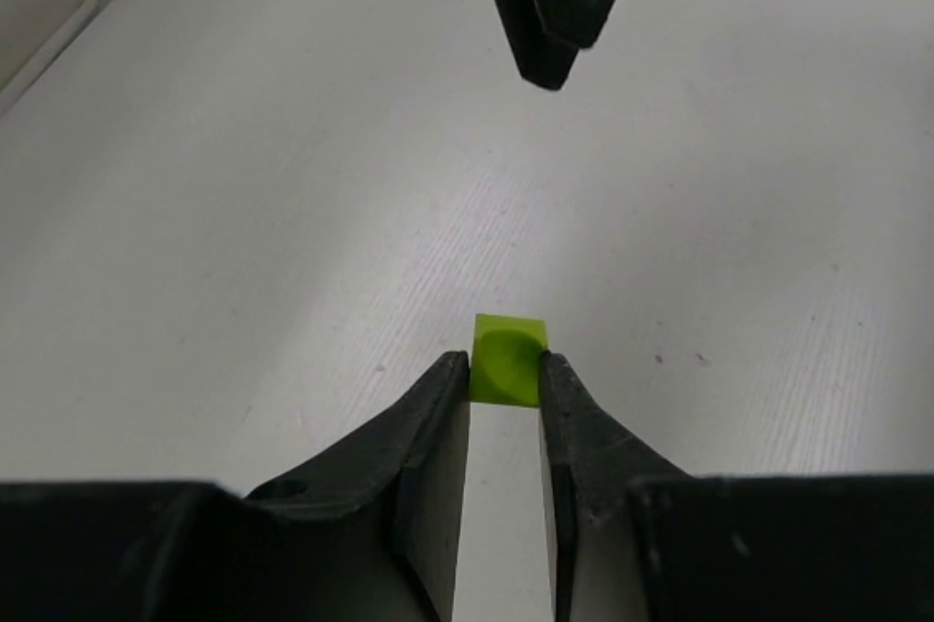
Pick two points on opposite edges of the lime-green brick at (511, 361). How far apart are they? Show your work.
True span: about 1.5 cm
Endpoints: (472, 357), (539, 364)
Span in pixels = sqrt((539 - 472)^2 + (364 - 357)^2) = 67 px
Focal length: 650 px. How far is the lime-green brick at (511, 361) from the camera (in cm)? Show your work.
Depth = focal length * true span / span in pixels = 650 * 1.5 / 67 = 14.6 cm
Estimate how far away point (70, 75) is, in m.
0.474
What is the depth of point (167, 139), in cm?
45.5
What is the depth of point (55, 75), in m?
0.473
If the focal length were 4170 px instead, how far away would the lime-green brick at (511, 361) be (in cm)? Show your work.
Depth = focal length * true span / span in pixels = 4170 * 1.5 / 67 = 93.4 cm
